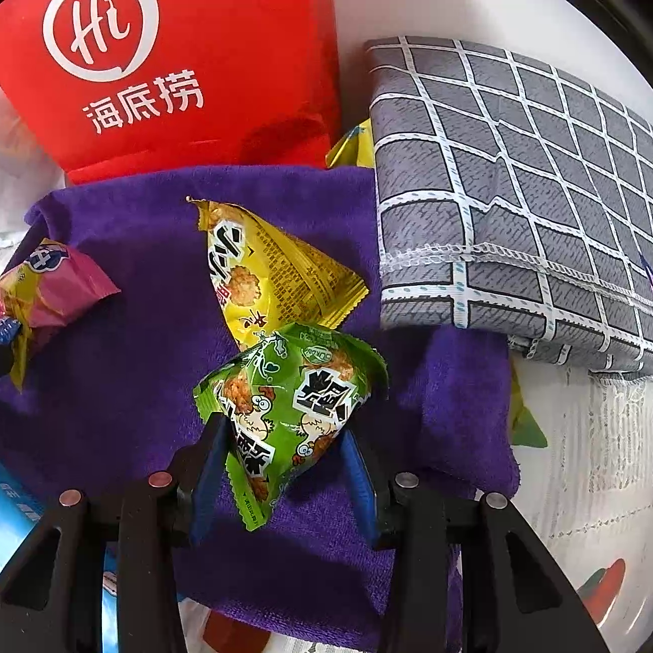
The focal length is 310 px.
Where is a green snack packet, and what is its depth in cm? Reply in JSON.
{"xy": [290, 393], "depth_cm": 9.7}
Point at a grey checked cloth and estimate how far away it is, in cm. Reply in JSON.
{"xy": [527, 196], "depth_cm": 10.2}
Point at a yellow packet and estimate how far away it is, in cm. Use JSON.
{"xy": [270, 280], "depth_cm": 11.9}
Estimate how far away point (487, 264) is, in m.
0.10
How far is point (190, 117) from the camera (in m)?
0.14
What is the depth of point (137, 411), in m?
0.15
